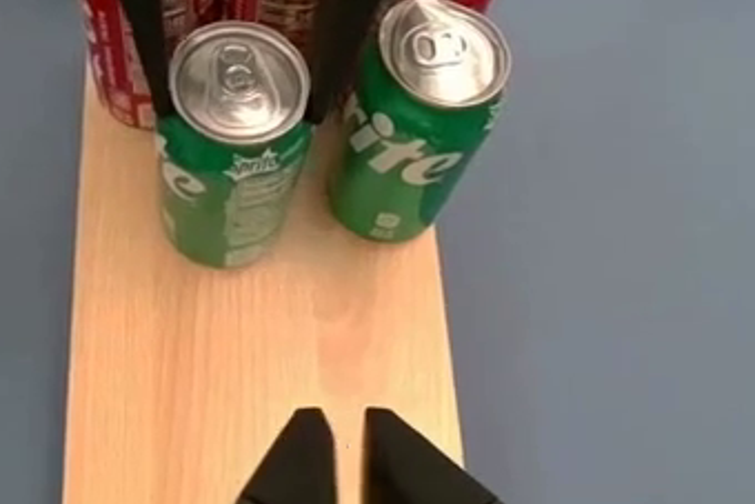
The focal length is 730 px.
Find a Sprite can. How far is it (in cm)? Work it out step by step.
Position in the image: (234, 140)
Opposite edges: (158, 145), (309, 145)
Size in pixels = 309 − 158 = 151 px
Real size ≈ 5.9 cm
Depth = focal length × real size ÷ size in pixels = 730 × 5.9 ÷ 151 = 28.5 cm
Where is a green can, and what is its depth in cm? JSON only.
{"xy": [436, 67], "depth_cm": 28.8}
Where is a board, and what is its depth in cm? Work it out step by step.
Position in the image: (209, 349)
Opposite edges: (72, 325), (447, 340)
Size in pixels = √((447 − 72)² + (340 − 325)²) = 375 px
Real size ≈ 19.4 cm
Depth = focal length × real size ÷ size in pixels = 730 × 19.4 ÷ 375 = 37.8 cm
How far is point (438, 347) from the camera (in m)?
0.382
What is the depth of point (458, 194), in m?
0.467
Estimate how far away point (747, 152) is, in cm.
51.0
